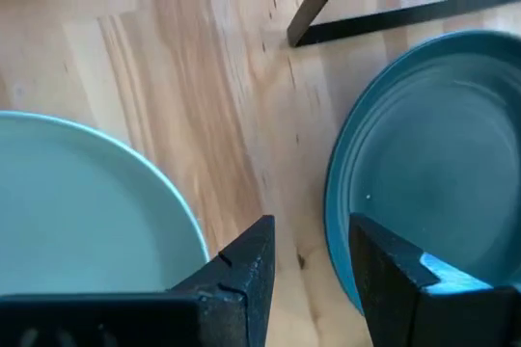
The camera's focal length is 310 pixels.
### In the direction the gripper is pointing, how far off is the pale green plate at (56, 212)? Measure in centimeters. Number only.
5.7

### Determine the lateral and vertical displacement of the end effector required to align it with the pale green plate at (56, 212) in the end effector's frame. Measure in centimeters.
13.7 to the left, then 2.4 down

